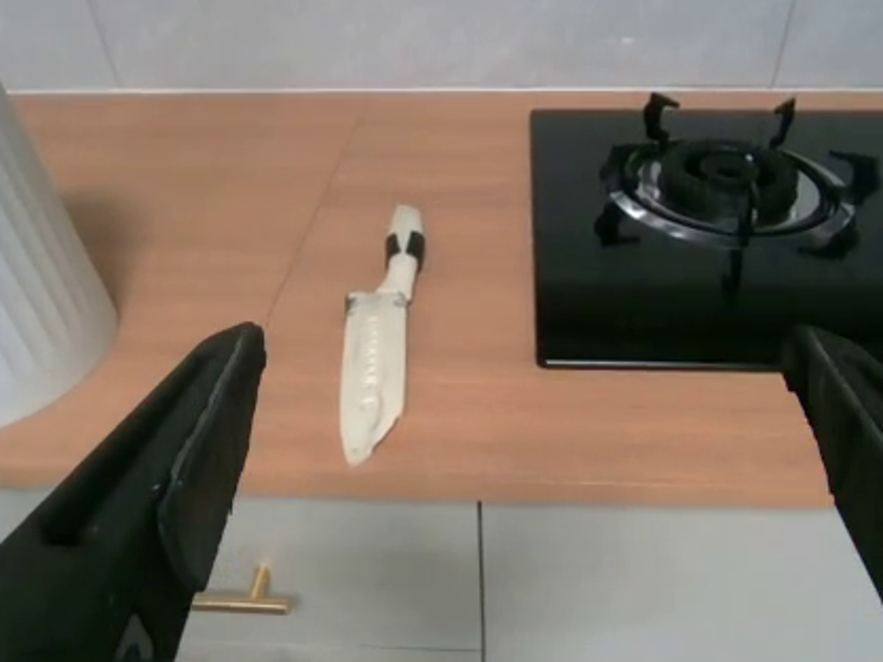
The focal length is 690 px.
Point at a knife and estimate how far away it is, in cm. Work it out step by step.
Position in the image: (374, 343)
Opposite edges: (346, 330), (406, 338)
Apparent size = √((406 − 346)² + (338 − 330)²) = 61 px
Actual size ≈ 4.2 cm
Depth = focal length × actual size / apparent size = 690 × 4.2 / 61 = 47.5 cm
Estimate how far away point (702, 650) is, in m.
0.535
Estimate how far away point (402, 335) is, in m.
0.467
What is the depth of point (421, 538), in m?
0.455
